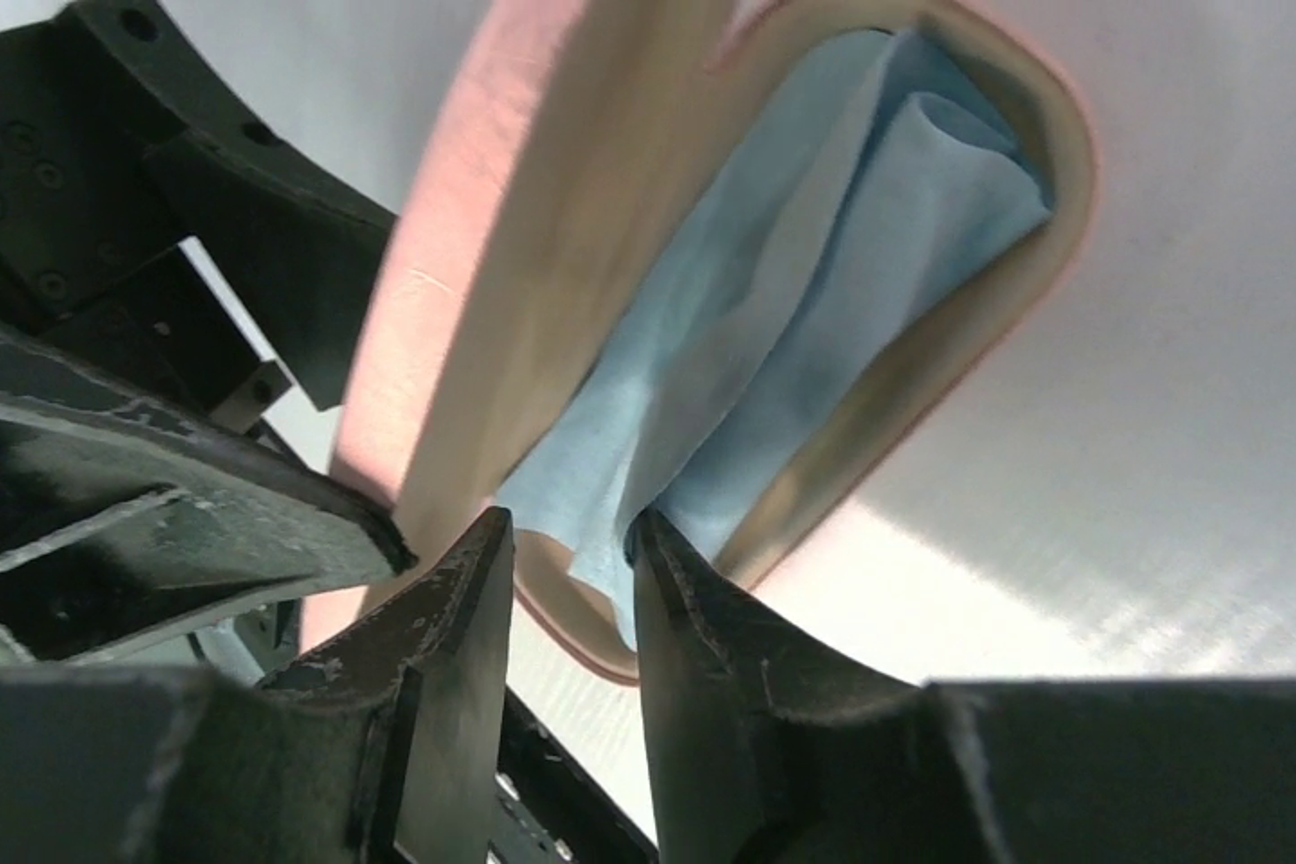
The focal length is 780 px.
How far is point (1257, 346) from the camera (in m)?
0.104
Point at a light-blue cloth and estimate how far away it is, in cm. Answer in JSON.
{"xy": [873, 193], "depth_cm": 11.5}
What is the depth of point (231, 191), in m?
0.166
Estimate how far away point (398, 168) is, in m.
0.217
